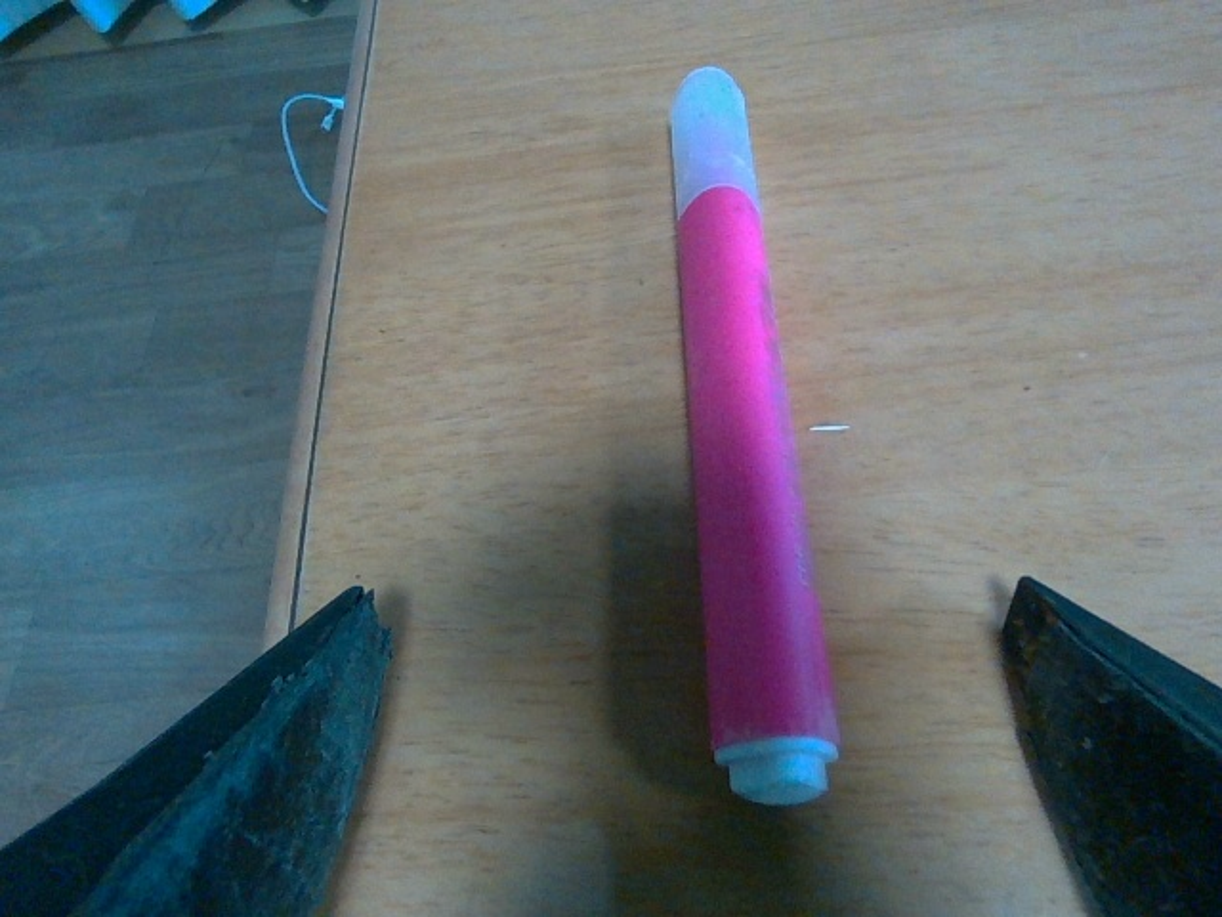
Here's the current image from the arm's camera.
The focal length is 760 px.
Find the true width of the pink marker.
1.4 cm.
Range to the pink marker?
8.9 cm.
